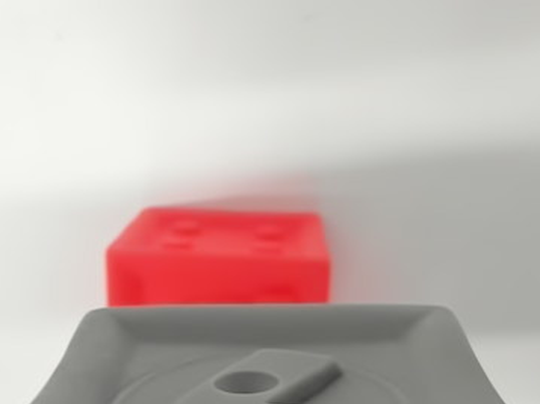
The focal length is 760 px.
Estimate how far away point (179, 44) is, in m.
0.218
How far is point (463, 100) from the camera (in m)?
0.222
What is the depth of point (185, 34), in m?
0.218
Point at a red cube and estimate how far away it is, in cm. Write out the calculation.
Pixel: (176, 254)
Opposite edges: (106, 256), (328, 256)
Span in pixels = 328 - 106 = 222 px
Actual span ~ 5.3 cm
Depth = focal length * actual span / span in pixels = 760 * 5.3 / 222 = 18.1 cm
